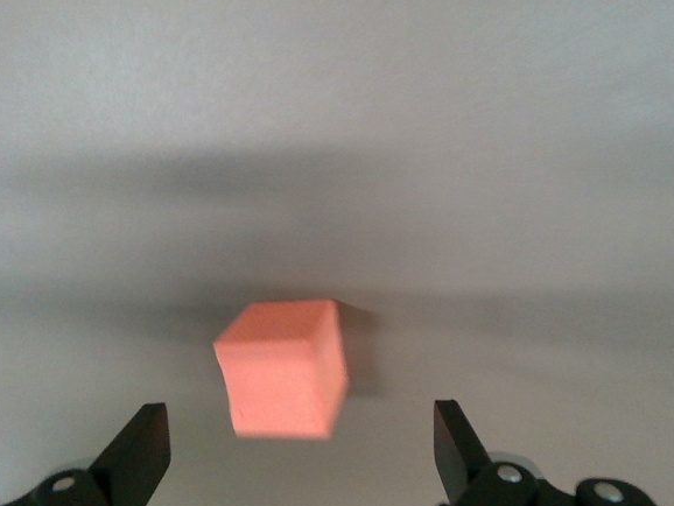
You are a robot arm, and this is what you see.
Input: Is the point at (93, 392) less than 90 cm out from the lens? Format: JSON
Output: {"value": true}
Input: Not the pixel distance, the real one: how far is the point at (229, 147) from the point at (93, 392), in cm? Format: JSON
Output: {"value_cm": 24}
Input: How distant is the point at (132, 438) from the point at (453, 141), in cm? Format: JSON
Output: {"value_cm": 21}
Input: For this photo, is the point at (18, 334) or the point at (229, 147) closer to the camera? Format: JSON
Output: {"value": "point at (229, 147)"}
